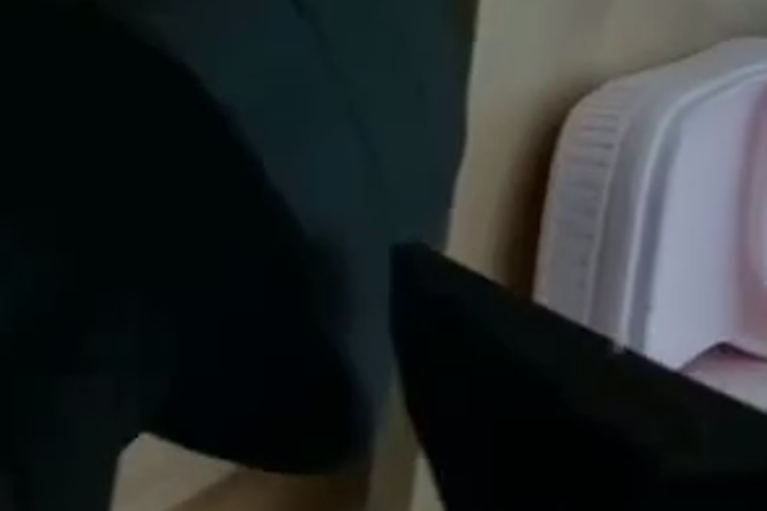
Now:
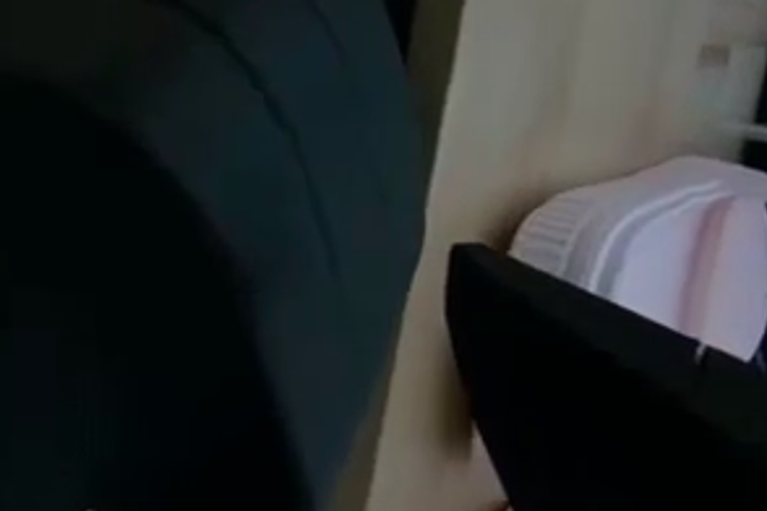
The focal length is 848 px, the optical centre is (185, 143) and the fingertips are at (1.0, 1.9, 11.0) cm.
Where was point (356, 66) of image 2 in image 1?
out of view
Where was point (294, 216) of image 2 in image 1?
[326, 112]
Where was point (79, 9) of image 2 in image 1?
out of view
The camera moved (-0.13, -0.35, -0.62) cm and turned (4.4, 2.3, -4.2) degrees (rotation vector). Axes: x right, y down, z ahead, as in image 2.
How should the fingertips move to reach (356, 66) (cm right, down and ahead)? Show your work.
Same point in image 1: out of view, so can't triangulate
Estimated depth ≈ 12.7 cm
Right of the camera = (x - centre x) · depth / focal length = (356 - 185) · 12.7 / 848 = 2.6 cm
Down from the camera = (y - centre y) · depth / focal length = (66 - 143) · 12.7 / 848 = -1.2 cm
From the fingertips = (right, down, depth) - fingertips = (2.6, -1.2, 12.7) - (1.0, 1.9, 11.0) = (1.6, -3.1, 1.7) cm
Between the fingers? no
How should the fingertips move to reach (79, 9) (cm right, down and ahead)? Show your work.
Same point in image 1: out of view, so can't triangulate
Estimated depth ≈ 10.8 cm
Right of the camera = (x - centre x) · depth / focal length = (79 - 185) · 10.8 / 848 = -1.4 cm
Down from the camera = (y - centre y) · depth / focal length = (9 - 143) · 10.8 / 848 = -1.7 cm
From the fingertips = (right, down, depth) - fingertips = (-1.4, -1.7, 10.8) - (1.0, 1.9, 11.0) = (-2.4, -3.6, -0.2) cm
Between the fingers? no
